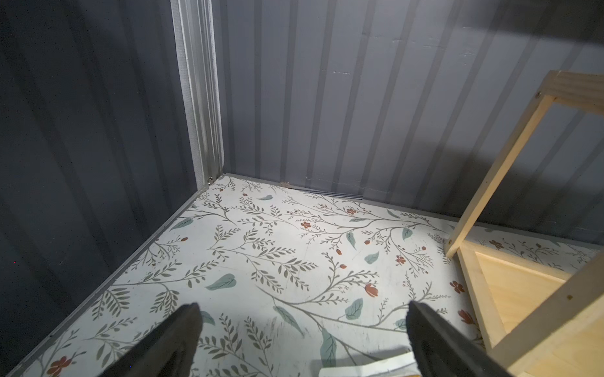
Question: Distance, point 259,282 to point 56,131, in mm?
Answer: It comes to 235 millimeters.

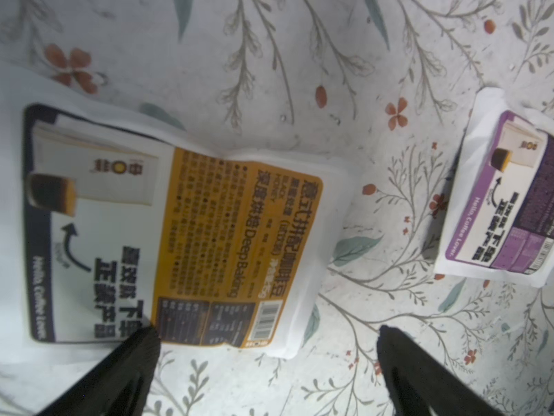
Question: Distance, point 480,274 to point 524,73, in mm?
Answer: It comes to 111 millimeters.

